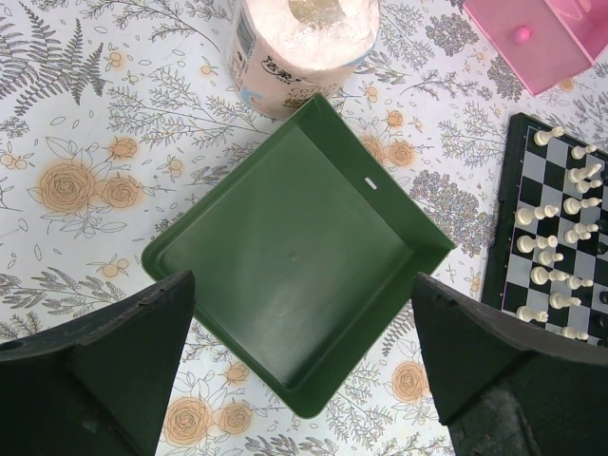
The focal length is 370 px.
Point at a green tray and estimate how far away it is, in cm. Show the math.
Position in the image: (285, 218)
Edge pixels: (221, 339), (396, 183)
Size in pixels = √((396 − 221)² + (339 − 183)²) = 234 px
Actual size ≈ 20.5 cm
Depth = focal length × actual size / size in pixels = 370 × 20.5 / 234 = 32.4 cm
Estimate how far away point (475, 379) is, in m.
0.092
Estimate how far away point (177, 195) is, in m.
0.330
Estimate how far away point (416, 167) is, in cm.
40.6
